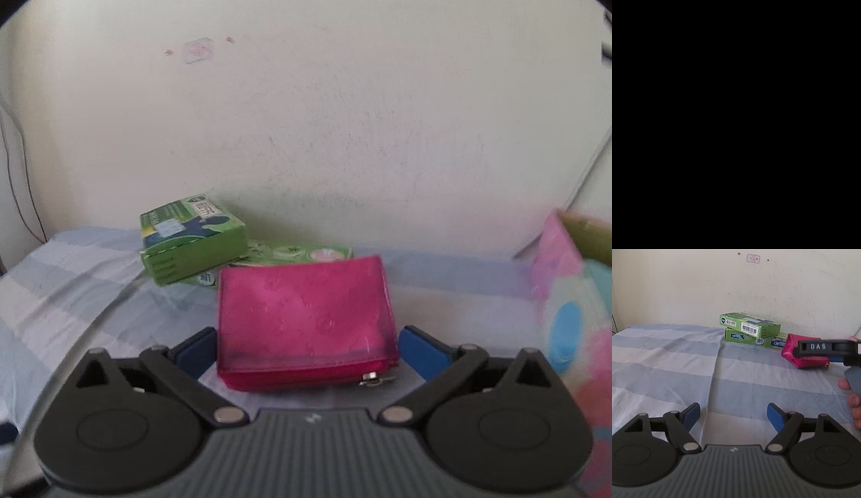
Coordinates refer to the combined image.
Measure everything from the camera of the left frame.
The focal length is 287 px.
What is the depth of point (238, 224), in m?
0.199
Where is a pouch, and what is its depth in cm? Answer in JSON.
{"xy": [306, 318], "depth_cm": 13.3}
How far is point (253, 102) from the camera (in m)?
0.232
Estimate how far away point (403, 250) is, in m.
0.259
